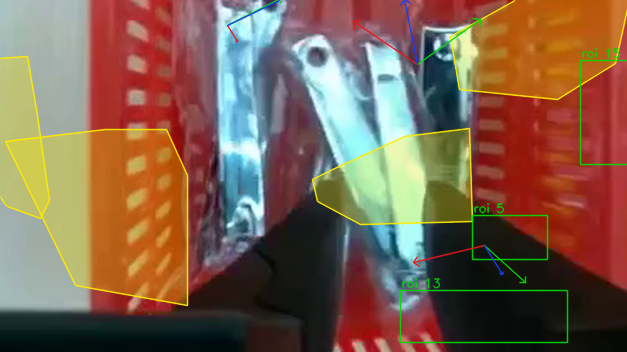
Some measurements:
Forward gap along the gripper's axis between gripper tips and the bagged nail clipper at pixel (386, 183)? 0.039 m.
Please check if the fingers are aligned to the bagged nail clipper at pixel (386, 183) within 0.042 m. Yes.
